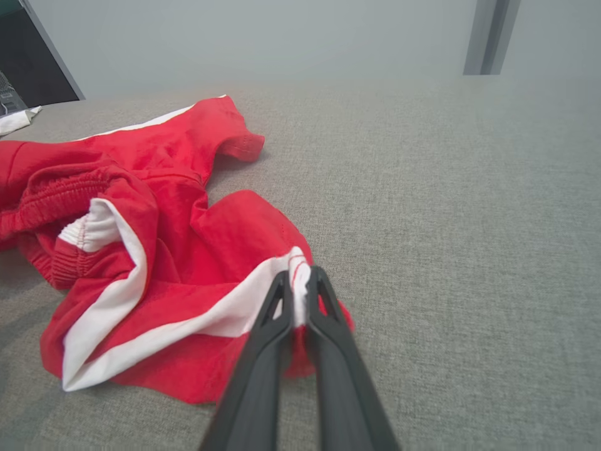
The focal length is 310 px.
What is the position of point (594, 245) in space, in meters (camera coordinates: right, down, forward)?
(0.157, 0.010, 0.162)

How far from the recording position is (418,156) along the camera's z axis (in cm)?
23.5

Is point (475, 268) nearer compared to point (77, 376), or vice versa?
point (77, 376)

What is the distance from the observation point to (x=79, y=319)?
0.457 feet

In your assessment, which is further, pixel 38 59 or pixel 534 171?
pixel 38 59

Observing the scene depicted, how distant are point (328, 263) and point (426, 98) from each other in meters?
0.23

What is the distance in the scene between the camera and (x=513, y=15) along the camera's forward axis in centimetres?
55.0

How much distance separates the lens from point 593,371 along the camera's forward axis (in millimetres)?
119

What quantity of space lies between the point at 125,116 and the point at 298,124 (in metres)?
0.23

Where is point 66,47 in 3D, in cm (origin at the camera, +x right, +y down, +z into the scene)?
(-57.7, -43.9, 76.7)

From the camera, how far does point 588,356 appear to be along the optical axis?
123 millimetres

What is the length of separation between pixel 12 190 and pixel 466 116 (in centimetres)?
33.1

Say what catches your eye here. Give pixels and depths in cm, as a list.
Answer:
- white hem (245, 306): 11.8 cm

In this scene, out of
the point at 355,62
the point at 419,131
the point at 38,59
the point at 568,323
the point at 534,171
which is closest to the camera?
the point at 568,323

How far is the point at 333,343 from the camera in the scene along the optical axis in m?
0.07

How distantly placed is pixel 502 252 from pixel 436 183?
6.4cm

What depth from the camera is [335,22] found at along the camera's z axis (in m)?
0.61

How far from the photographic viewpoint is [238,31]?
2.164ft
